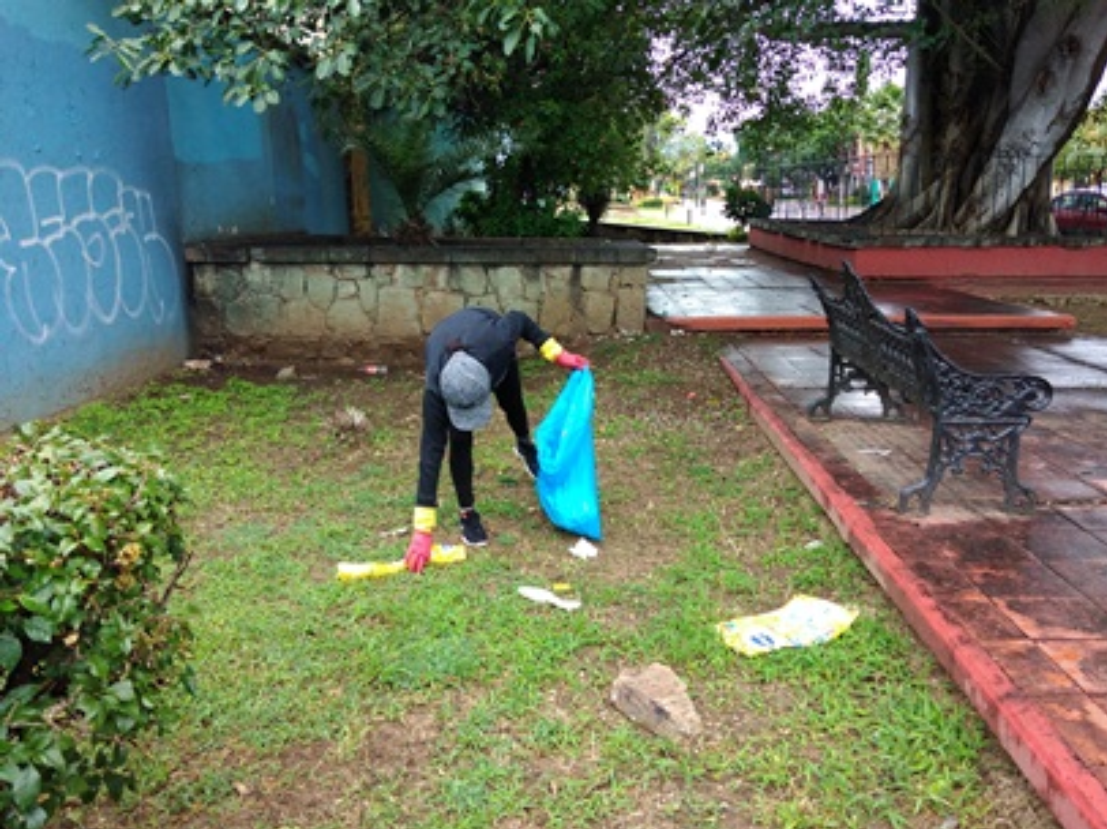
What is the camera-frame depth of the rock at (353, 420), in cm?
559.5
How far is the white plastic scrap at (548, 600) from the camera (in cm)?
336.3
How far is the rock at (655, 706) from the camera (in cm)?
262.8
